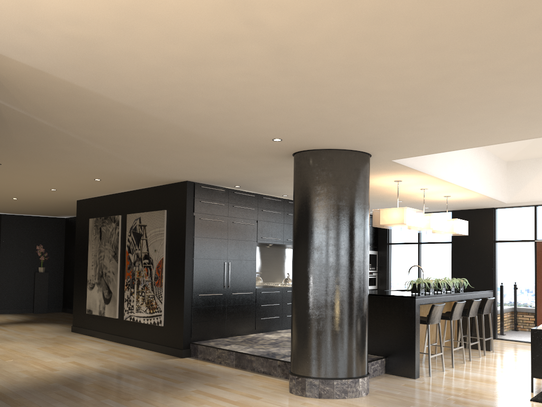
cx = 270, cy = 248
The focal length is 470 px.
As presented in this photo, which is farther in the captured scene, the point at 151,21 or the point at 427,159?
the point at 427,159

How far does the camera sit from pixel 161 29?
2.61m

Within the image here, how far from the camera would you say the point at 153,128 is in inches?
178

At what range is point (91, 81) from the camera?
3384 millimetres

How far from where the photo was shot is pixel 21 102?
3.85 meters

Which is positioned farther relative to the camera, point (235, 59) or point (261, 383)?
point (261, 383)

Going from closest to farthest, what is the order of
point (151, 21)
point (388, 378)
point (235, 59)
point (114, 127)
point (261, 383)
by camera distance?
point (151, 21), point (235, 59), point (114, 127), point (261, 383), point (388, 378)

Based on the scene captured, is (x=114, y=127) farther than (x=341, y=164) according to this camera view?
No

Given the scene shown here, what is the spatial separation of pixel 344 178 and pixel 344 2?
293 centimetres

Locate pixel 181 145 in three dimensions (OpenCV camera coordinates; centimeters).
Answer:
(-98, -113, 514)

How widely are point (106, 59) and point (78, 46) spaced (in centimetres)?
20

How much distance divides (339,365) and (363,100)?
111 inches

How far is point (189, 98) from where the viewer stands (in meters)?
3.68

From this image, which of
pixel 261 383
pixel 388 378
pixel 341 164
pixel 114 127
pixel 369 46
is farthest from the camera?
pixel 388 378

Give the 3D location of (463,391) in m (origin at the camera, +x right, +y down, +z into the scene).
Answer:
(2.26, 1.68, 5.50)

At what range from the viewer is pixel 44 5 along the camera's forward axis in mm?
2386

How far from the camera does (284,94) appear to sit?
11.7ft

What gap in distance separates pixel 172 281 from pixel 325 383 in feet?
10.9

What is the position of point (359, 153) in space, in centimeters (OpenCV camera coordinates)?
(100, -107, 526)

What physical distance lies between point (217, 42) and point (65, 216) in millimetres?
11869

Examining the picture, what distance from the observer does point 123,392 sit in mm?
5166

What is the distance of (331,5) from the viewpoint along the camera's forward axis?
2342 mm

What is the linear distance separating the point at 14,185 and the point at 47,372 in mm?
3634
